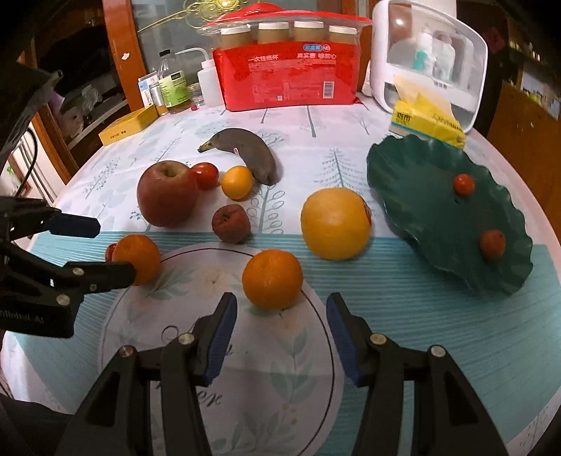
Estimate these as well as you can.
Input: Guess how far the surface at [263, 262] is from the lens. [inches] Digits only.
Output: 5
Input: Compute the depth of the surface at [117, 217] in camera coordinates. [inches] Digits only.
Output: 9
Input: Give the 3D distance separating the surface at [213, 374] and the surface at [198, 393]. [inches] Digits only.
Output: 3
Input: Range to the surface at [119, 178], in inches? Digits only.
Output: 11
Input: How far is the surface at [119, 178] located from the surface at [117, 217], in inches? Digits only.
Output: 5
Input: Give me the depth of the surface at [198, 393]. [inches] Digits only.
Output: 4
